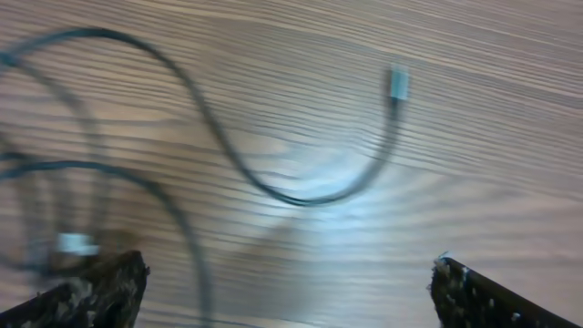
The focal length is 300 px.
In this image, which is closer: the point at 501,274 or the point at 95,150? -> The point at 95,150
what is distance of the point at 440,132 to the camera -> Approximately 23.9 cm
Guess how far the point at 373,252 is from the lens. -> Approximately 21.8 cm
Let me know the depth of the point at 189,256. -> Approximately 19.8 cm
Judging from the image, how far is the point at 189,256 from the point at 373,252? -> Approximately 13.0 cm
